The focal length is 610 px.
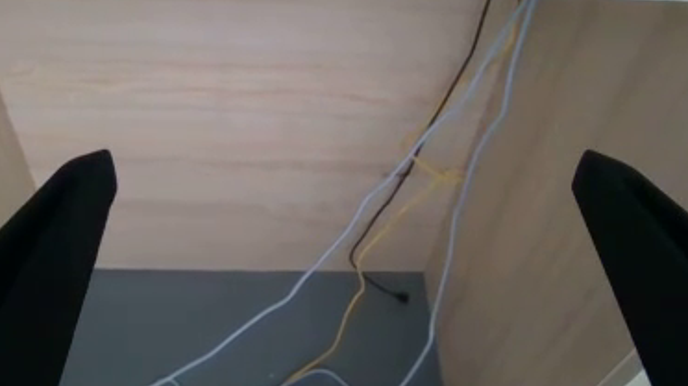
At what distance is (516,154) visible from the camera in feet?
2.849

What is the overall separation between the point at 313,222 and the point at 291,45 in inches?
15.50

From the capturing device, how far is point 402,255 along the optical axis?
1261mm

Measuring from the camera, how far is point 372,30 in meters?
0.874

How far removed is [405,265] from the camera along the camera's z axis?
128.9 cm

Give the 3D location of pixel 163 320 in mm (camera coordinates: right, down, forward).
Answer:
(-350, 250, 1181)

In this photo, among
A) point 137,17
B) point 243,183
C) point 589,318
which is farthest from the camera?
point 243,183

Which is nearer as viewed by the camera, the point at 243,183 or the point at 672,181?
the point at 672,181

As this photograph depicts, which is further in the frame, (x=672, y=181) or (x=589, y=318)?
(x=589, y=318)

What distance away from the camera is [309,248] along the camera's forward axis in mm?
1228

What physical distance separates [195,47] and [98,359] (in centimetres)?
62.4

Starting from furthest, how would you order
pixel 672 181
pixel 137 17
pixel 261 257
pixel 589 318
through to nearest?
1. pixel 261 257
2. pixel 137 17
3. pixel 589 318
4. pixel 672 181

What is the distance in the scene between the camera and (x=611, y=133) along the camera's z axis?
656 mm

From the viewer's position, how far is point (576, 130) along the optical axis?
72.2 centimetres

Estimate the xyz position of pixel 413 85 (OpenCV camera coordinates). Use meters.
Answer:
(0.105, -0.161, 0.952)

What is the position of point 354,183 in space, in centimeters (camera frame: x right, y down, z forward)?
(1.8, -1.4, 110.3)

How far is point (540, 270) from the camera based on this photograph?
79.8cm

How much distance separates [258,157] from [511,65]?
0.428 m

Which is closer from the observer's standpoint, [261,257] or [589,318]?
[589,318]

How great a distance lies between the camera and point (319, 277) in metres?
1.267

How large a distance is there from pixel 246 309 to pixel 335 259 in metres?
0.203

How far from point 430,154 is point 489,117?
12.9cm

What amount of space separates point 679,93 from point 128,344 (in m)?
0.987
